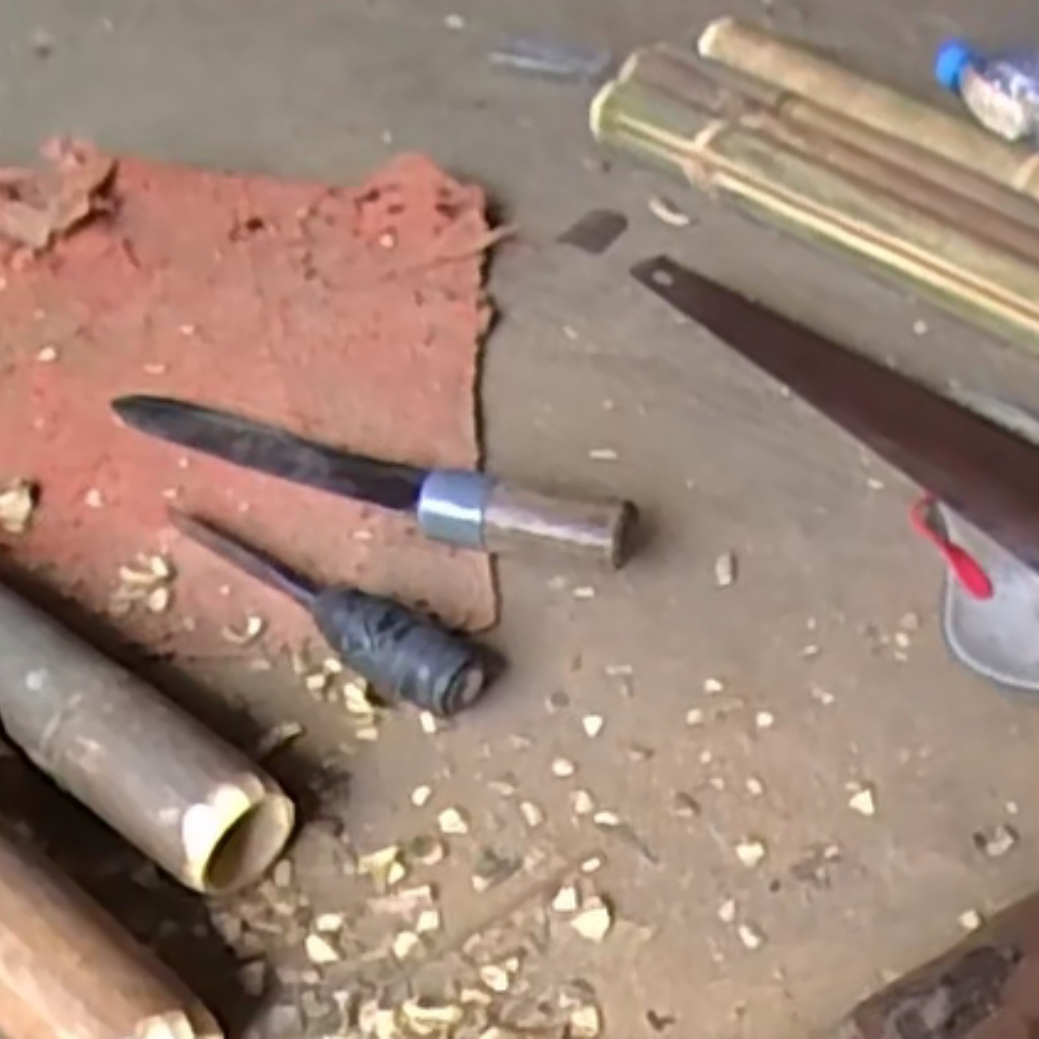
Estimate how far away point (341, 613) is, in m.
0.708
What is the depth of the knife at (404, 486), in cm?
79.4
